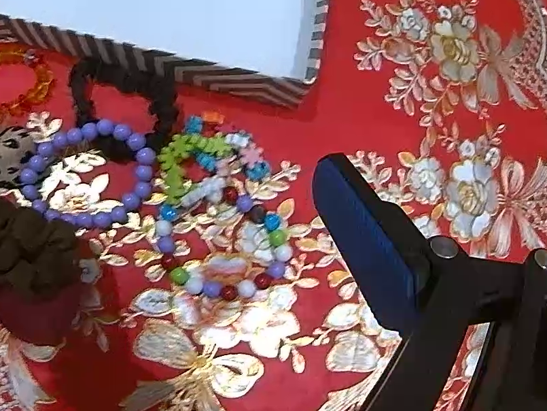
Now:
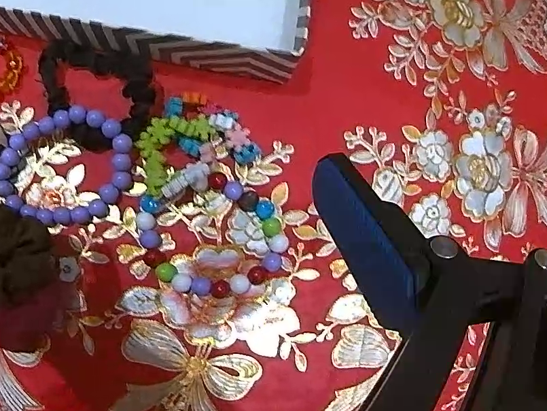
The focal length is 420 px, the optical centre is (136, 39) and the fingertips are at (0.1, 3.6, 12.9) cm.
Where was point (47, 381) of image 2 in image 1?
[61, 376]
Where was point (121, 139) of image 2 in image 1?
[145, 152]
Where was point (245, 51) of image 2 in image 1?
[262, 77]
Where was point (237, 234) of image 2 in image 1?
[245, 243]
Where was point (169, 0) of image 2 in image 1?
[192, 26]
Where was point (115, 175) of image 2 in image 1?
[137, 185]
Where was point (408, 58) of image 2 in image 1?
[407, 90]
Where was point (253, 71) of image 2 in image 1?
[267, 96]
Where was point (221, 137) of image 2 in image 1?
[235, 154]
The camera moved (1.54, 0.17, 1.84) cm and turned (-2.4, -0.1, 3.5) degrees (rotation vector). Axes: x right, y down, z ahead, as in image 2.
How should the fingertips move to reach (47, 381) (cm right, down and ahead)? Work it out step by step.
In image 1: (61, 376)
Lens distortion: too large to triangulate
Depth by eye ≈ 15.2 cm
Right of the camera ≈ -4.4 cm
Down from the camera ≈ 16.8 cm
From the fingertips = (right, down, depth) - fingertips = (-4.4, 16.8, 15.2) - (0.1, 3.6, 12.9) = (-4.5, 13.2, 2.3) cm
Between the fingers? no
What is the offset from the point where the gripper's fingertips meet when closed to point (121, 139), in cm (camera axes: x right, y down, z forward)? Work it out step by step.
In image 1: (145, 152)
Lens distortion: small
Corrected for the turn = (145, 152) rotated by (2.4, 0.1, -3.5) degrees = (152, 133)
Parallax in x = 152 - 121 = 31 px
Pixels from centre = 152 - 136 = 16 px
Depth = (focal length × move right - pixels from centre × move ahead) / parallax = (420 × 1.54 - 16 × 1.84) / 31 = (646.8 - 29.44) / 31 = 617.36 / 31 = 19.9 cm
Right of the camera ≈ -0.7 cm
Down from the camera ≈ 4.9 cm
From the fingertips = (right, down, depth) - fingertips = (-0.7, 4.9, 19.9) - (0.1, 3.6, 12.9) = (-0.8, 1.3, 7.0) cm
Between the fingers? no
